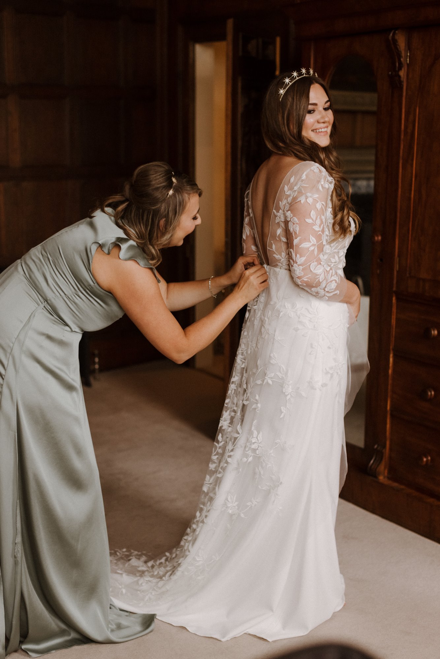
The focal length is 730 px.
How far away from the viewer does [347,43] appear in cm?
292

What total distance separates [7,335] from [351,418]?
1680 millimetres

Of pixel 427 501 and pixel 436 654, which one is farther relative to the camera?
pixel 427 501

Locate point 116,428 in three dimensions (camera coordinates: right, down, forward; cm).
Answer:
(-60, 57, 420)

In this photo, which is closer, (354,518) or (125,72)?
(354,518)

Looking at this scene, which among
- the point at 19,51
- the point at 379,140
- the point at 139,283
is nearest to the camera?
the point at 139,283

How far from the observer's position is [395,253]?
9.57 feet

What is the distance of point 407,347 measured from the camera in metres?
2.95

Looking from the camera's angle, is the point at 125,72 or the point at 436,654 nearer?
the point at 436,654

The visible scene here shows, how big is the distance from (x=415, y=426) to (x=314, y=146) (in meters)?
1.31

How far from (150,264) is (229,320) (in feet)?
0.96

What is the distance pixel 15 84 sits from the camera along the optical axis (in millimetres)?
4633

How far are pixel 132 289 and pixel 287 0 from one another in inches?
66.7

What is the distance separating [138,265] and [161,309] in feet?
0.48

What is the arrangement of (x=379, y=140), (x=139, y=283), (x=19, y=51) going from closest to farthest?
(x=139, y=283) < (x=379, y=140) < (x=19, y=51)

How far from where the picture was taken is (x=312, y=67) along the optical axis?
308cm

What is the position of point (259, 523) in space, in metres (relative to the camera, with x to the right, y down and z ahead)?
(0.13, 0.63, 2.34)

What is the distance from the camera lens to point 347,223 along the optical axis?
2256 mm

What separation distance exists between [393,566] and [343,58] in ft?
6.64

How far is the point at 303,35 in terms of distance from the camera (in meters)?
3.07

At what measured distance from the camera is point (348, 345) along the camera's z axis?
2.47m

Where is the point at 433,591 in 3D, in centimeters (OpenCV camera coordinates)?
(76, 93, 258)

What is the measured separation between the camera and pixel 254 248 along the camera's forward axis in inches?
97.1
